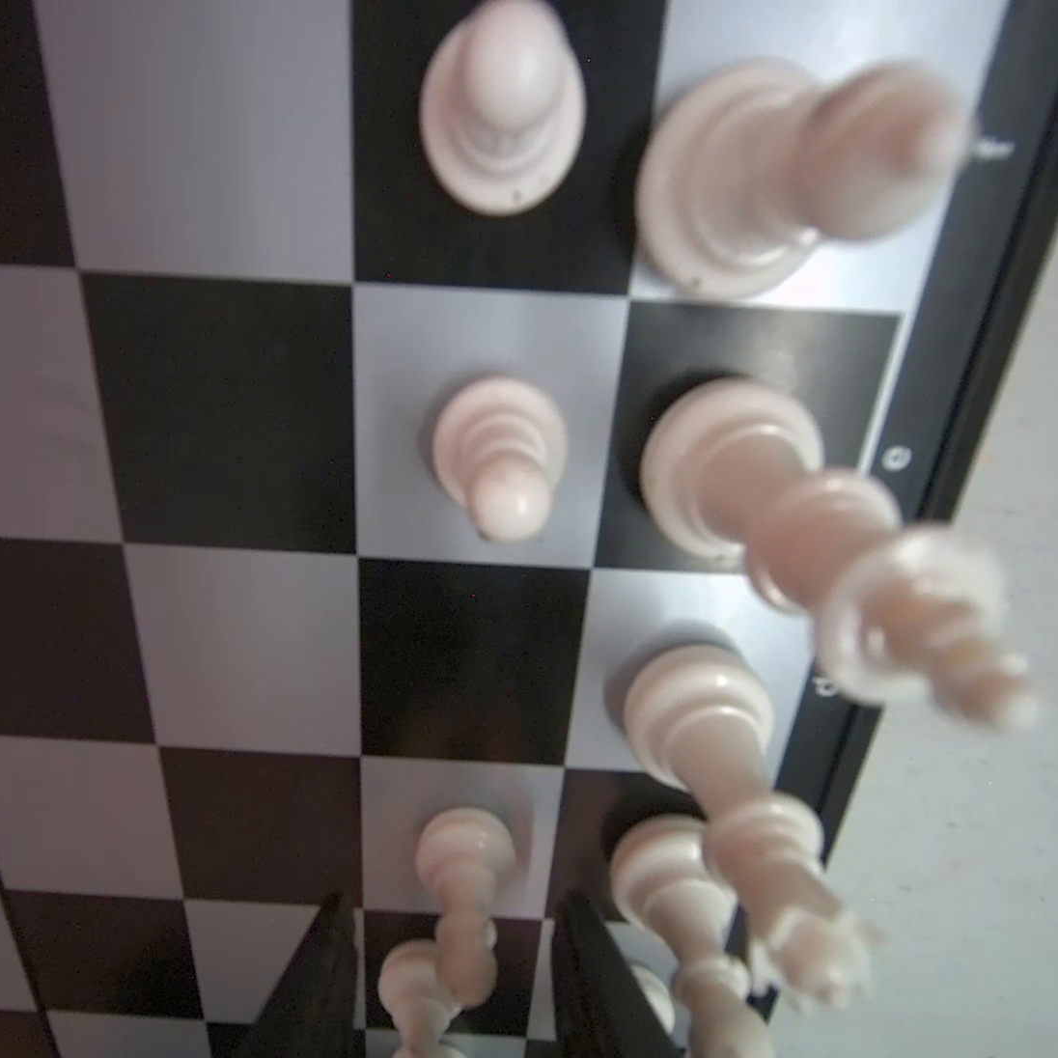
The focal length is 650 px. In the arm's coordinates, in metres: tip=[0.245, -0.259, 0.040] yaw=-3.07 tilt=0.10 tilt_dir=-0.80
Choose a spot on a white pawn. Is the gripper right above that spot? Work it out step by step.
White pawn: at (505, 86)
Going straight down, the gripper lands at: (442, 947)
Offset right in the image ~ 0.005 m
Offset up in the image ~ 0.096 m
Image right, in the arm's axes = (cos(yaw), sin(yaw)) = (cos(-3.07), sin(-3.07)) = (-0.997, -0.072)
Image up, in the arm's axes = (-sin(yaw), cos(yaw)) = (0.072, -0.997)
Move = offset right * image right + offset up * image up = 0.005 * (-0.997, -0.072) + 0.096 * (0.072, -0.997) = (0.002, -0.096) m
New position = tip + move = (0.245, -0.259) + (0.002, -0.096) = (0.247, -0.355) m
Distance to move = sqrt(0.002**2 + (-0.096)**2) = 0.096 m
Lined up (within 0.02 m)? 0.096 >= 0.02, so no
